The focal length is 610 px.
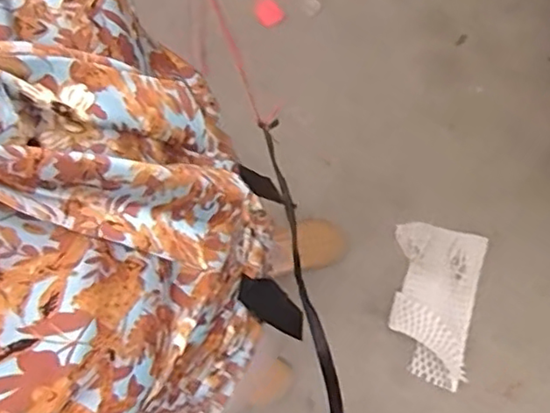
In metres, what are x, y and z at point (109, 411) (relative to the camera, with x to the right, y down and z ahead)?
(-0.066, 0.081, 0.241)

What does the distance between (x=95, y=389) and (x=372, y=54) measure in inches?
55.63

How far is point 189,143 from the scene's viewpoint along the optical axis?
0.303 meters

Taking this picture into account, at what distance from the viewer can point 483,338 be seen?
137.0 centimetres

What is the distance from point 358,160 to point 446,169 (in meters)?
0.206

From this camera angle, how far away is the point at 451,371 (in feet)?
4.493

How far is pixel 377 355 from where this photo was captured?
4.662 ft

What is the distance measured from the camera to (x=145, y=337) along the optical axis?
25.7cm

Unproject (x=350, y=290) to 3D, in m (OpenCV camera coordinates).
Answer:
(0.178, 0.197, 1.446)

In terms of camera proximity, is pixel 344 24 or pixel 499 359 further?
pixel 344 24

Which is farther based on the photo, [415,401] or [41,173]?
[415,401]

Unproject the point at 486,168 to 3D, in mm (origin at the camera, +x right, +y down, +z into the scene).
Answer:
(490, -88, 1427)

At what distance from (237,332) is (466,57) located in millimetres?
1218

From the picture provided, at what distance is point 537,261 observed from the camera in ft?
4.476

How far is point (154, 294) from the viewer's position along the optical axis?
0.866 feet

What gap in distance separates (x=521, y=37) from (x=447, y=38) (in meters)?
0.168

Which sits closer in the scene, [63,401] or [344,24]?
[63,401]

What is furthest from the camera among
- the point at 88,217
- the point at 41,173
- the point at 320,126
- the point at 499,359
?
the point at 320,126

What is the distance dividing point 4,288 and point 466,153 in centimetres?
135.5

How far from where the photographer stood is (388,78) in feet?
4.979

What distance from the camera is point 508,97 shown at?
1434 millimetres

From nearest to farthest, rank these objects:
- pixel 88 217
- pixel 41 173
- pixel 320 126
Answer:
1. pixel 41 173
2. pixel 88 217
3. pixel 320 126

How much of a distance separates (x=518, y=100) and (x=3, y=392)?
142.2 centimetres
